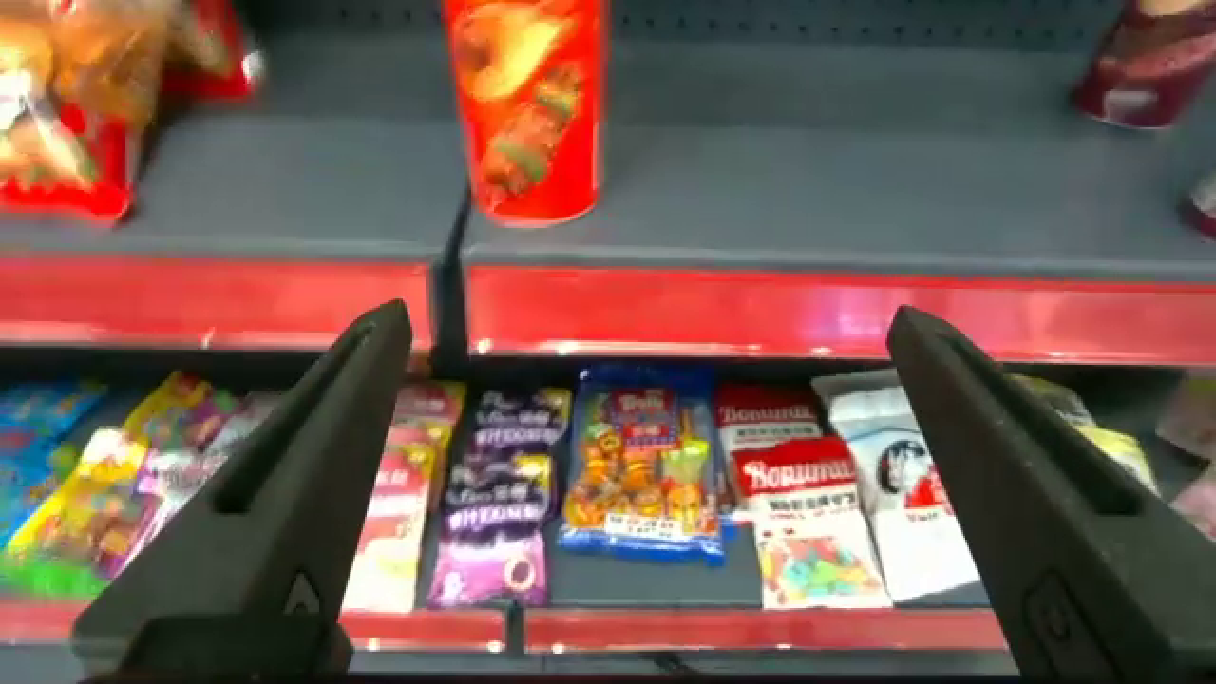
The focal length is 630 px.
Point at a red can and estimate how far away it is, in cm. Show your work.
Location: (527, 105)
Edges: (462, 112), (599, 112)
Span in pixels = 599 - 462 = 137 px
Physical span ~ 6.1 cm
Distance from the camera = focal length * physical span / span in pixels = 630 * 6.1 / 137 = 28.1 cm
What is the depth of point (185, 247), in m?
0.292
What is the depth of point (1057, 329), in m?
0.297
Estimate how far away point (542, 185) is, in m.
0.291
